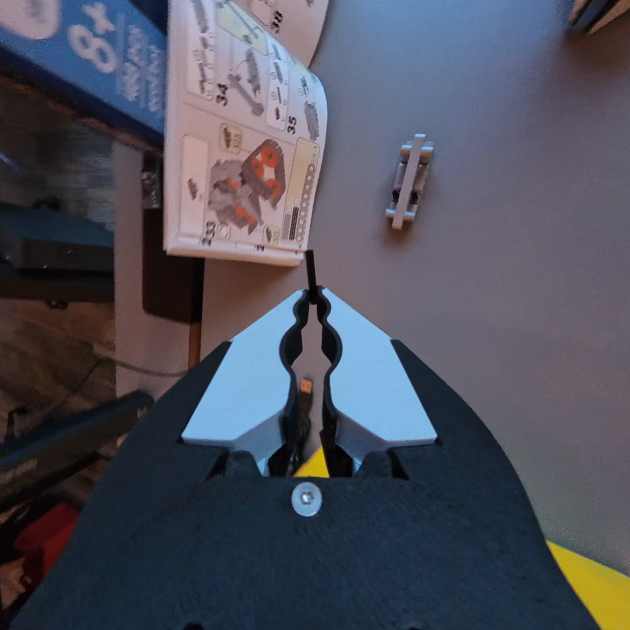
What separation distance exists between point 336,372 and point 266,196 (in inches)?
8.19

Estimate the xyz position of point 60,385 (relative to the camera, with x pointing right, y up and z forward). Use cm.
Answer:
(-182.0, -50.5, 188.8)

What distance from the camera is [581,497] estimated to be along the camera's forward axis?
21.3 centimetres

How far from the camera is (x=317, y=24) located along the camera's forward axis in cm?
23.7

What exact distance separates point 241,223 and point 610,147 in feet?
0.913

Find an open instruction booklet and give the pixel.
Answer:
(245, 143)

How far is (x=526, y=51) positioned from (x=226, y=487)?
0.317 metres

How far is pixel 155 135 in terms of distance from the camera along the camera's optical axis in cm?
19.0

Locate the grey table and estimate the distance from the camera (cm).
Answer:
(477, 306), 22.6 cm

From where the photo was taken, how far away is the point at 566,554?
8.28 inches

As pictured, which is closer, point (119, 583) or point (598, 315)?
point (119, 583)

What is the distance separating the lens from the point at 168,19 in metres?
0.167

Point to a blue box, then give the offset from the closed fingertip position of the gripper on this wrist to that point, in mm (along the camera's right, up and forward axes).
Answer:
(85,58), offset (-126, 127, -7)

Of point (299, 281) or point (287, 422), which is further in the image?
point (299, 281)

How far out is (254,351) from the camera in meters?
0.091

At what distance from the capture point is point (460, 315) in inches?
9.11

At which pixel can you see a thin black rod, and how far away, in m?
(310, 269), 0.149 m

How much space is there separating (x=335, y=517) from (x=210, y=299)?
0.326 metres

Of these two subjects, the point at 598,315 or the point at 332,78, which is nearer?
the point at 598,315

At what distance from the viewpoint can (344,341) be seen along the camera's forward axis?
9.5cm

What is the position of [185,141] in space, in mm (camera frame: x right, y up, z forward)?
(-94, 127, 193)
